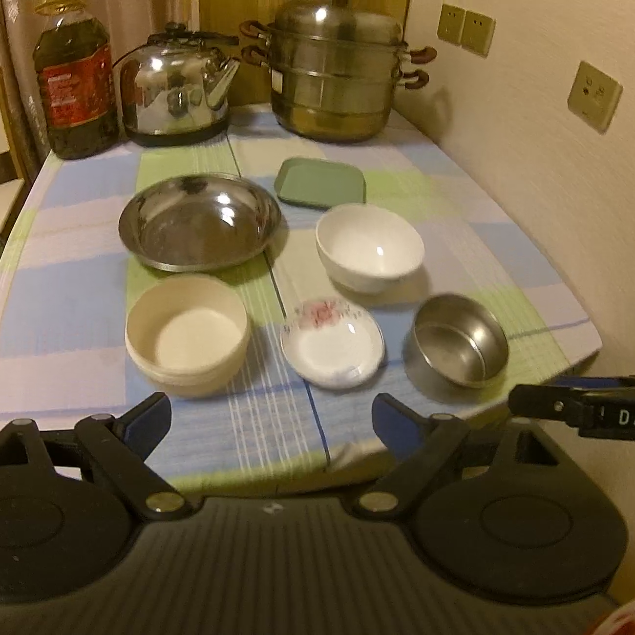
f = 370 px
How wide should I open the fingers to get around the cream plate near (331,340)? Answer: 10 cm
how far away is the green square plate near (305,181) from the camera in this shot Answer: 56 cm
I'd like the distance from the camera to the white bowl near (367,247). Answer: 43 cm
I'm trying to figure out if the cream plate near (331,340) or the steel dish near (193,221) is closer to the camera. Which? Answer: The cream plate
